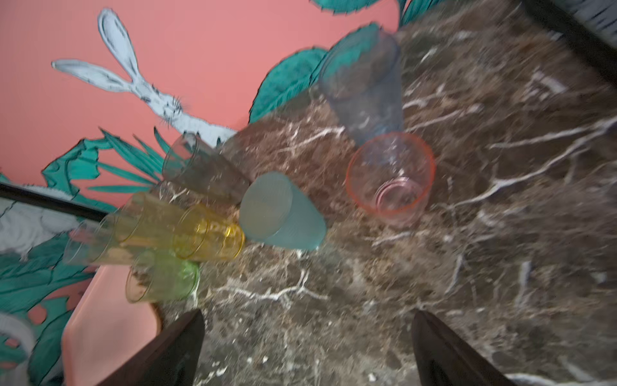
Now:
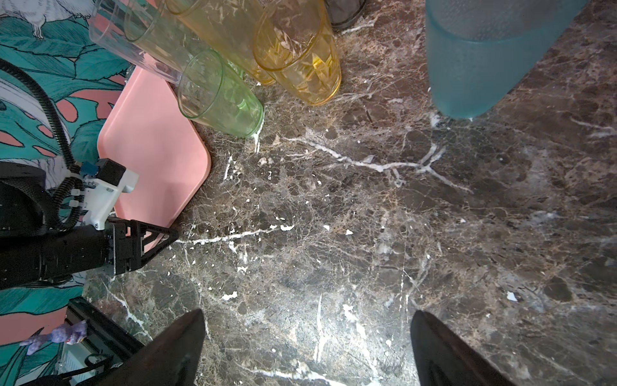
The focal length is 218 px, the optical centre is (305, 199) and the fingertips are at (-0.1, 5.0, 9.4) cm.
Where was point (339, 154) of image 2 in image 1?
[250, 292]
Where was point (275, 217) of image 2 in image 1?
[212, 364]
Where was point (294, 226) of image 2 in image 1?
[227, 368]
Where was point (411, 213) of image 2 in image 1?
[301, 327]
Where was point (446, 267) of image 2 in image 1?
[329, 367]
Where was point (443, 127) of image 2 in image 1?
[304, 257]
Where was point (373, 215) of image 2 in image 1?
[278, 337]
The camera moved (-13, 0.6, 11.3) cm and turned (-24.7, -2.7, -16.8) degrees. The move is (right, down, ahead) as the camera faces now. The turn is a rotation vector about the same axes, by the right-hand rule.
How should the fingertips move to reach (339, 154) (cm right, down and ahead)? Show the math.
Match in image 1: (250, 292)
Lens distortion: small
Corrected for the turn = (250, 292) rotated by (24.7, 2.7, 16.8) degrees = (255, 177)
Shift in x = 255 - 339 = -84 px
Pixels from centre = 255 - 305 = -50 px
Depth = (focal length · move right - pixels from centre · move ahead) / shift = (218 · (-13) - (-50) · 11.3) / (-84) = (-2834 - (-565)) / (-84) = -2269 / (-84) = 27.0 cm
Right of the camera ≈ 4.2 cm
Down from the camera ≈ -5.2 cm
From the fingertips = (right, down, depth) - fingertips = (4.2, -5.2, 27.0) - (-0.1, 5.0, 9.4) = (4.3, -10.2, 17.6) cm
If I closed now, would that point be between the fingertips? no
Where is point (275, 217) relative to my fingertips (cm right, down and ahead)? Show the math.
Match in image 1: (212, 364)
Lens distortion: small
Corrected for the turn = (212, 364) rotated by (24.7, 2.7, 16.8) degrees = (214, 222)
Shift in x = 214 - 275 = -61 px
Pixels from centre = 214 - 305 = -91 px
Depth = (focal length · move right - pixels from centre · move ahead) / shift = (218 · (-13) - (-91) · 11.3) / (-61) = (-2834 - (-1028.3)) / (-61) = -1805.7 / (-61) = 29.6 cm
Right of the camera = (x - centre x) · depth / focal length = (275 - 305) · 29.6 / 218 = -4.1 cm
Down from the camera = (y - centre y) · depth / focal length = (217 - 199) · 29.6 / 218 = 2.4 cm
From the fingertips = (right, down, depth) - fingertips = (-4.1, 2.4, 29.6) - (-0.1, 5.0, 9.4) = (-4.0, -2.6, 20.2) cm
If I closed now, would that point be between the fingertips? no
